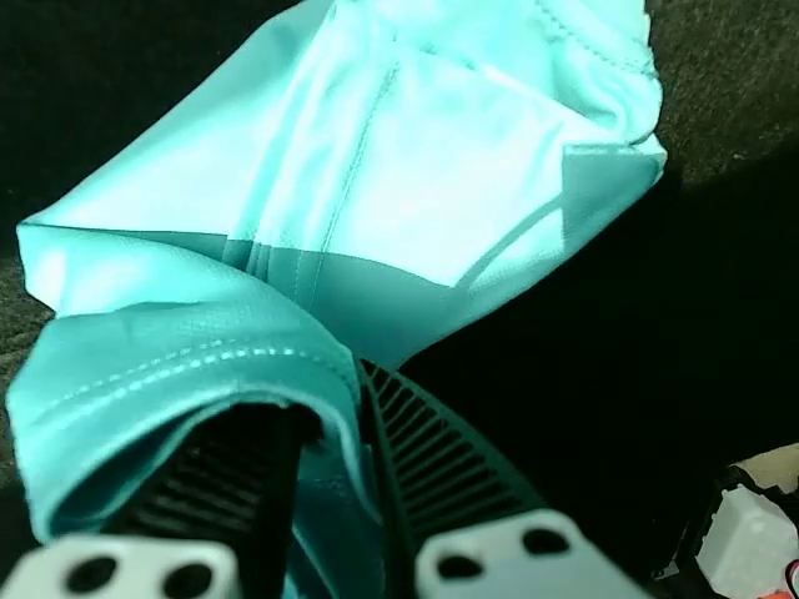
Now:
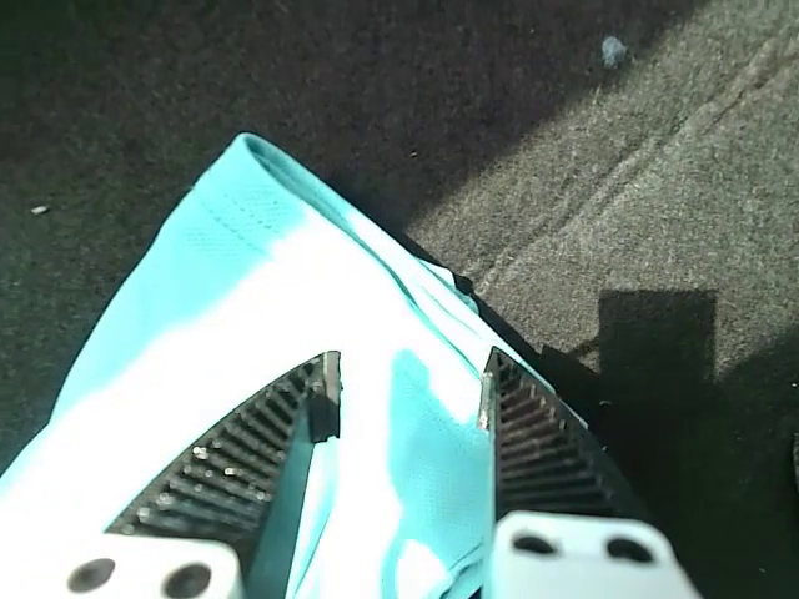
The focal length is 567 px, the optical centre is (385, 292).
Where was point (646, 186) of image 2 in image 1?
out of view
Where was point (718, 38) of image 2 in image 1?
out of view
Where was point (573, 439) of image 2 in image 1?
on the gripper
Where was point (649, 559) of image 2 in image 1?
on the gripper
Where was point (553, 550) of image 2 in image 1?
on the gripper
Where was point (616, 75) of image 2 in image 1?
out of view
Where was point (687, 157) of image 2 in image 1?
out of view
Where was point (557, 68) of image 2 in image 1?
out of view
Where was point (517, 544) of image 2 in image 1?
on the gripper
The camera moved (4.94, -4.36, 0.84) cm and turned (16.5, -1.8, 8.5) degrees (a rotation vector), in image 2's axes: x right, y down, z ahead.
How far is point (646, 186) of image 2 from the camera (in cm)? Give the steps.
Same point in image 1: out of view, so can't triangulate
Estimated depth ≈ 17.0 cm
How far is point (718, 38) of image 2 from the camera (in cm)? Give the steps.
Same point in image 1: out of view, so can't triangulate
Estimated depth ≈ 16.5 cm
